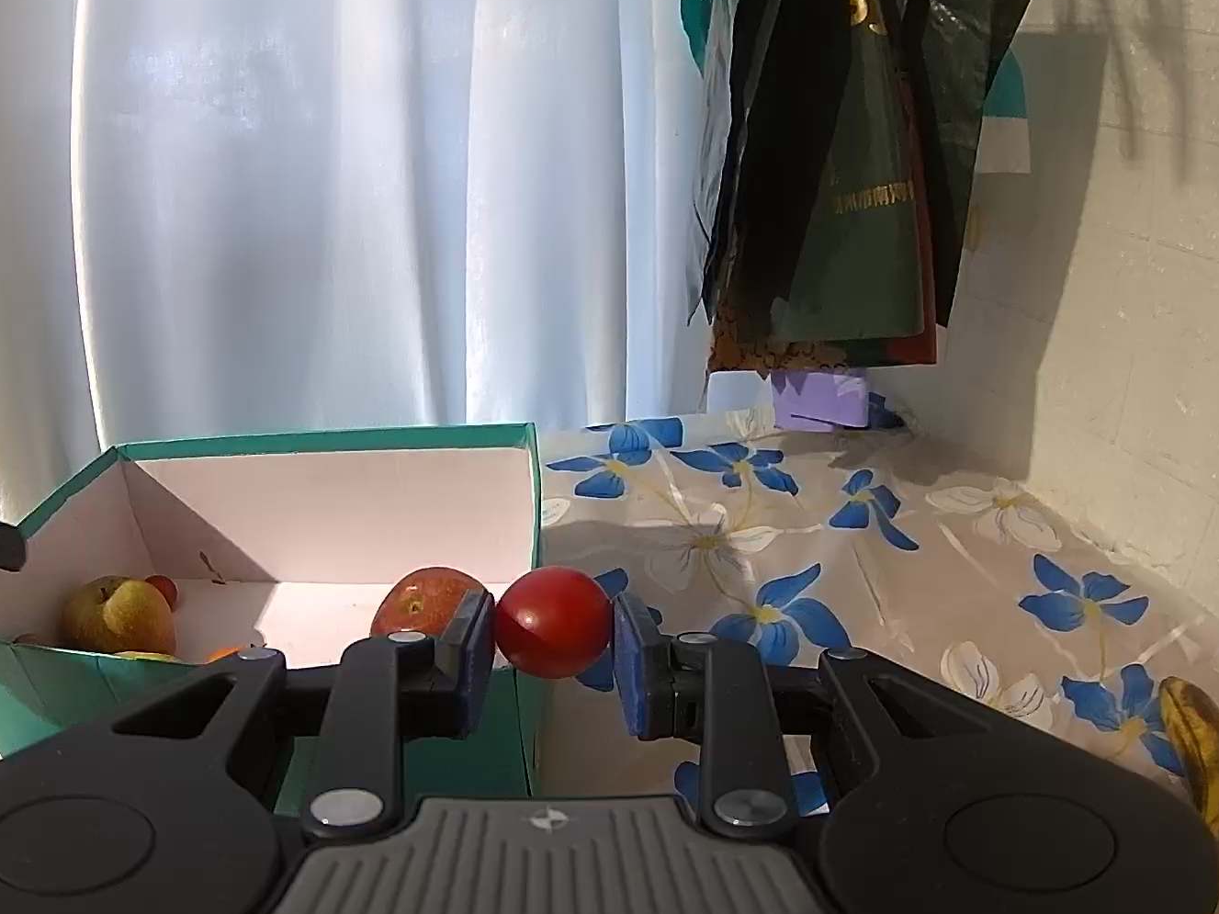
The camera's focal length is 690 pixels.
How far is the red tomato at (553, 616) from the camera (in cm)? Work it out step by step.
Actual span ≈ 2.2 cm
Edges: (553, 566), (553, 679)
Apparent span = 679 − 566 = 113 px
Distance from the camera = focal length × actual span / apparent span = 690 × 2.2 / 113 = 13.4 cm
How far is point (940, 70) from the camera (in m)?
0.306
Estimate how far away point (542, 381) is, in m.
0.620
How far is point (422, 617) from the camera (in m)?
0.319
